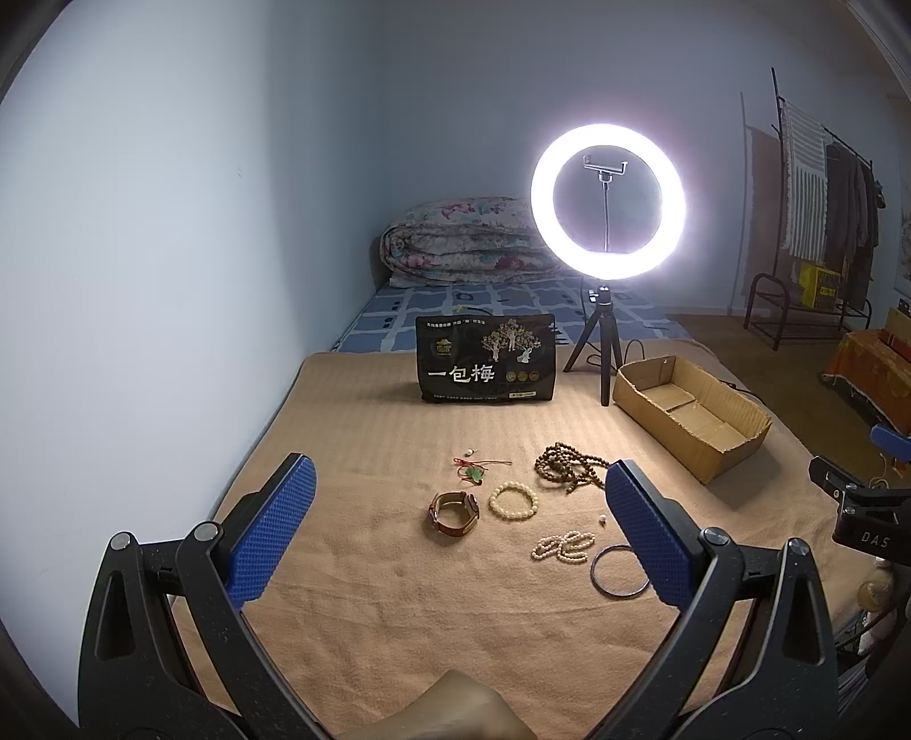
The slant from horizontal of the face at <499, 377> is 71 degrees.
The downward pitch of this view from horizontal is 29 degrees.
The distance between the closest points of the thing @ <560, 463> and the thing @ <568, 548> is 7 centimetres.
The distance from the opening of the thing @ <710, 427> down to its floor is 6 centimetres.
